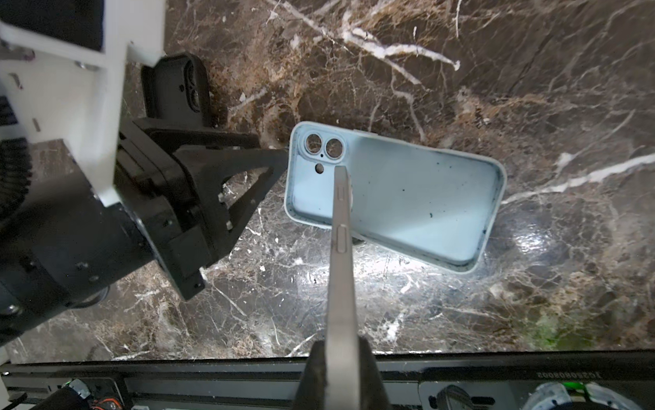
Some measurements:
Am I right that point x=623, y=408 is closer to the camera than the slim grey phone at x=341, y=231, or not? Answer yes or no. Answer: no
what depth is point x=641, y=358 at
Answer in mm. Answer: That's 147 mm.
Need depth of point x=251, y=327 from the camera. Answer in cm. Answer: Roughly 26.9 cm from the viewpoint.
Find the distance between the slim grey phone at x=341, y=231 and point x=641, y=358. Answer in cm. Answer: My estimate is 20.3 cm.
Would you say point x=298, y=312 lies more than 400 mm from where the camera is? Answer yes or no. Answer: no
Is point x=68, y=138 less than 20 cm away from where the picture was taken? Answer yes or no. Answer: yes
